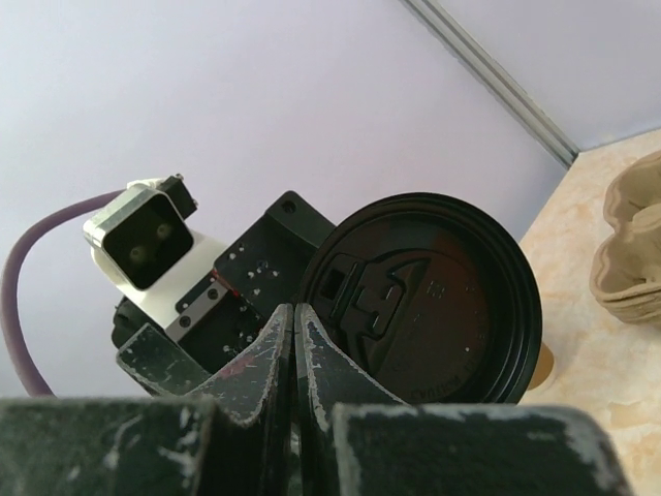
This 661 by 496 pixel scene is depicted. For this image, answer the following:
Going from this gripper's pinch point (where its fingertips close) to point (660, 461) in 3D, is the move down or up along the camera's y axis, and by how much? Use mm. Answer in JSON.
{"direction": "down", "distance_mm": 156}

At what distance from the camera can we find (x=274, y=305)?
23.4 centimetres

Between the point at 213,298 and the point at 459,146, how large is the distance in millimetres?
712

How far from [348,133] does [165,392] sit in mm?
658

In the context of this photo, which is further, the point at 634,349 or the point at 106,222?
the point at 634,349

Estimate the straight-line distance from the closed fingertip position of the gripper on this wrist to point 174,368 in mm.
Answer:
81

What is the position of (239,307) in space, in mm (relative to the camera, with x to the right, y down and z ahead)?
(-50, 33, 243)

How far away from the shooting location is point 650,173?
52.9 cm

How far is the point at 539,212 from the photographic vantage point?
0.812m

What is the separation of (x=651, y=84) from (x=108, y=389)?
936 mm

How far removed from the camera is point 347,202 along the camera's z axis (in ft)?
2.546

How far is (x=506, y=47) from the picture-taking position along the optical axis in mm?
807

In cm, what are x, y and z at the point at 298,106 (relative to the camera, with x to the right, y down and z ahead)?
(-5.5, -24.0, 76.1)

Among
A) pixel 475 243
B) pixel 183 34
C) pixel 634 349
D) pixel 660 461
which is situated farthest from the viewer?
pixel 183 34

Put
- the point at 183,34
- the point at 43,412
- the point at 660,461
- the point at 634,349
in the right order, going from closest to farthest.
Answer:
the point at 43,412 → the point at 660,461 → the point at 634,349 → the point at 183,34

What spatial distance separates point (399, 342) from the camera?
170 millimetres

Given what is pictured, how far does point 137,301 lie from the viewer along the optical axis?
0.767 ft

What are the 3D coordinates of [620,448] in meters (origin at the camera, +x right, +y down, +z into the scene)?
(0.262, 0.183, 0.413)

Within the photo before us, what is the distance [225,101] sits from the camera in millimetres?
725

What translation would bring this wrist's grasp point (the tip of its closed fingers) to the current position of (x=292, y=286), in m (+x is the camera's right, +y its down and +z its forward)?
(-0.009, -0.001, 0.090)

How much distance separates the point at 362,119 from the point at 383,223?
0.668m

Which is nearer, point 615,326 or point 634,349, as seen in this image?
point 634,349

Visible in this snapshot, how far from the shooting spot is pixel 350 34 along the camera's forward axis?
79.4cm

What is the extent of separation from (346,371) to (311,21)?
80.3 cm

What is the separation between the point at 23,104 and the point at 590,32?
85.9 cm

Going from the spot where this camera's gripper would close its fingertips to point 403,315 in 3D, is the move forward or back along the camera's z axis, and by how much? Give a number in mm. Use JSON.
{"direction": "forward", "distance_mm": 22}

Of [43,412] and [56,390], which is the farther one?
[56,390]
